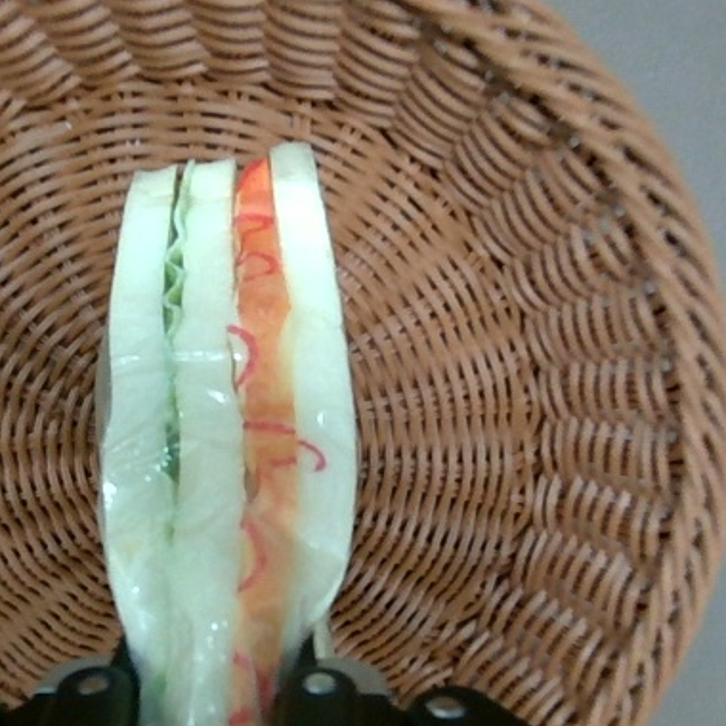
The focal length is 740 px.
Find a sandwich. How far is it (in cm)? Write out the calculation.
Location: (226, 476)
Edges: (102, 491), (356, 491)
Size in the image = 356 − 102 = 254 px
Real size ≈ 4.9 cm
Distance = focal length × real size / size in the image = 740 × 4.9 / 254 = 14.3 cm
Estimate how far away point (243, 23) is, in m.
0.19
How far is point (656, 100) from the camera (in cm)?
22.8
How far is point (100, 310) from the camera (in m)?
0.23
